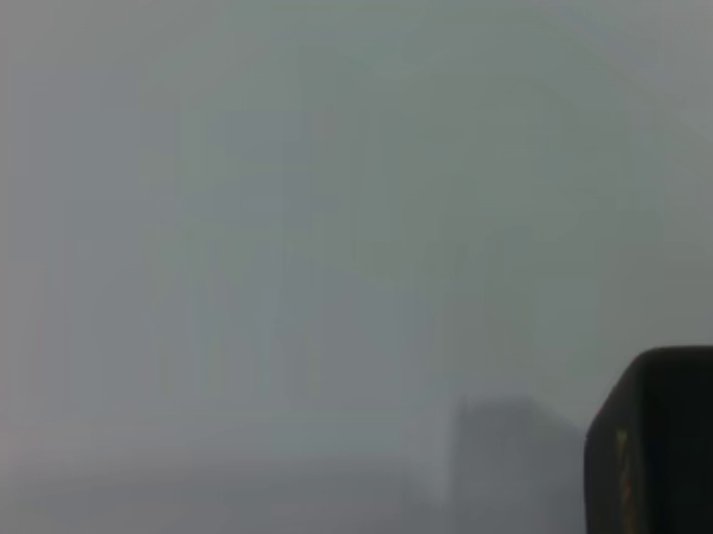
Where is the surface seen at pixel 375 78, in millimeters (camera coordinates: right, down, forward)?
(5, -49, 319)

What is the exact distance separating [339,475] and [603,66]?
122 millimetres

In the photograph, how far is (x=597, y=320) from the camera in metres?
0.29

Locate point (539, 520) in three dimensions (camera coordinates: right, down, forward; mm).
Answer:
(40, 55, 272)

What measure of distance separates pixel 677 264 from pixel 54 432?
0.15m

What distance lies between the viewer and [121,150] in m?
0.32

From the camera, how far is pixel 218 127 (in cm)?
31.9

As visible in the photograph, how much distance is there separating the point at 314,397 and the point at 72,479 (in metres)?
0.06

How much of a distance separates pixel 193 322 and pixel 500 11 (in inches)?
4.43

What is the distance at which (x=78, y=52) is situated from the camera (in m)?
0.33

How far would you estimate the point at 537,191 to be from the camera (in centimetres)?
30.2

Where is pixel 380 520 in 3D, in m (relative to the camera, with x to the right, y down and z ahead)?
(0.005, 0.056, 0.277)

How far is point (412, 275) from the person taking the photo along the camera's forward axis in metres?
0.30

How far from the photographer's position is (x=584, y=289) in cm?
29.1

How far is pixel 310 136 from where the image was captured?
0.32 meters

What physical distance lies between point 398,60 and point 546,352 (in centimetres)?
8.7

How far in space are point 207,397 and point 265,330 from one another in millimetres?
21

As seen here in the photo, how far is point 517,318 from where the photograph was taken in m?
0.29
